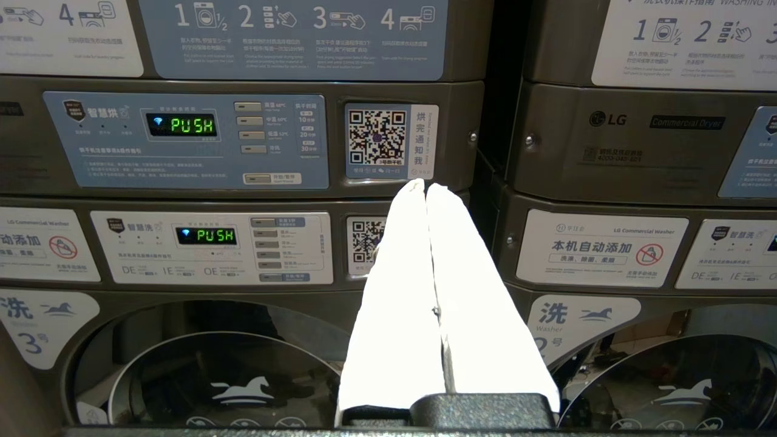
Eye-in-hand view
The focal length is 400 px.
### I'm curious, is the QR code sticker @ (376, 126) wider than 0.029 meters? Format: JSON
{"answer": true}

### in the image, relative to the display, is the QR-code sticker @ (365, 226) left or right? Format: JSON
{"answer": "right"}

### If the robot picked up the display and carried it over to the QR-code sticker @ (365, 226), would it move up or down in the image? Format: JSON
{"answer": "down"}

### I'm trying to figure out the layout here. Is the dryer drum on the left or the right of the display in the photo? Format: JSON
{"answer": "right"}

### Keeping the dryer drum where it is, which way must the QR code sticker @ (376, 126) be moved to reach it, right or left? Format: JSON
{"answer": "right"}

